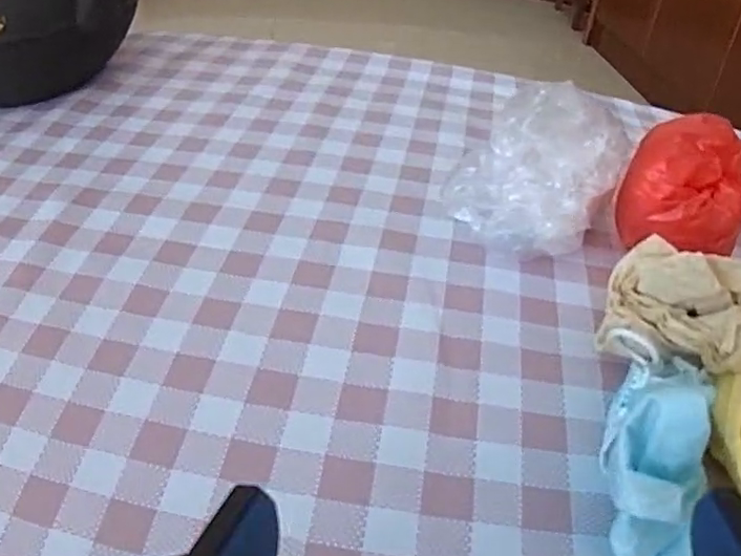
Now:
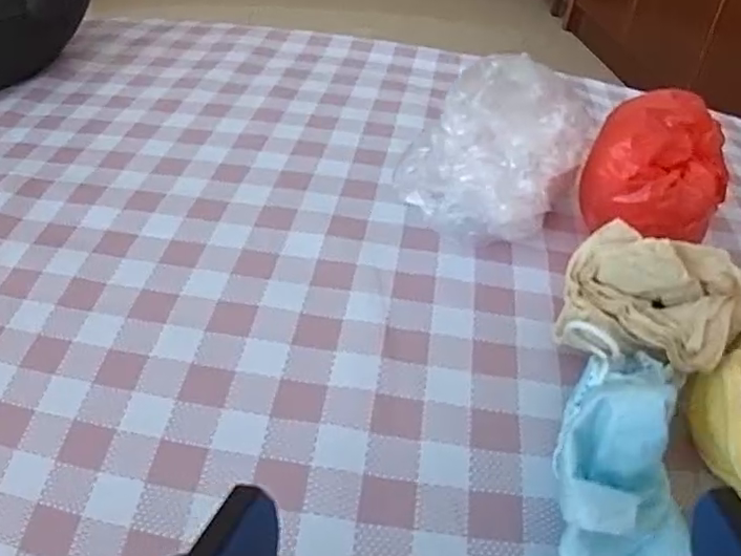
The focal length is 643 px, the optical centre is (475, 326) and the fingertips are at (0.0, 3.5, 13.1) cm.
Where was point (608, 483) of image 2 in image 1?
[656, 475]
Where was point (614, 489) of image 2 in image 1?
[661, 480]
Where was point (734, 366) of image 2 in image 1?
out of view
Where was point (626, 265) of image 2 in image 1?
[663, 277]
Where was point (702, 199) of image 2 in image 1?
[730, 217]
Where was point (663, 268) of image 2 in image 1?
[697, 279]
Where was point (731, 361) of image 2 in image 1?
out of view
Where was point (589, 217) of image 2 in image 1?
[625, 235]
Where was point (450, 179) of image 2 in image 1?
[500, 198]
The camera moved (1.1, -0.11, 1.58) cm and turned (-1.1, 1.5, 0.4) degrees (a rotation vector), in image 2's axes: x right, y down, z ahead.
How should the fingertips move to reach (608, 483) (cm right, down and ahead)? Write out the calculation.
Same point in image 1: (656, 475)
Lens distortion: too large to triangulate
Depth ~ 14.4 cm
Right of the camera = (x - centre x) * depth / focal length = (608 - 475) * 14.4 / 643 = 3.0 cm
Down from the camera = (y - centre y) * depth / focal length = (483 - 326) * 14.4 / 643 = 3.5 cm
From the fingertips = (right, down, depth) - fingertips = (3.0, 3.5, 14.4) - (0.0, 3.5, 13.1) = (3.0, 0.0, 1.3) cm
Between the fingers? maybe
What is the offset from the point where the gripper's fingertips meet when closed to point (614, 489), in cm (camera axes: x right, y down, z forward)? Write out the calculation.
Same point in image 1: (661, 480)
Lens distortion: too large to triangulate
Depth ~ 14.3 cm
Right of the camera ~ 3.2 cm
Down from the camera ~ 3.8 cm
From the fingertips = (right, down, depth) - fingertips = (3.2, 3.8, 14.3) - (0.0, 3.5, 13.1) = (3.2, 0.3, 1.2) cm
Between the fingers? maybe
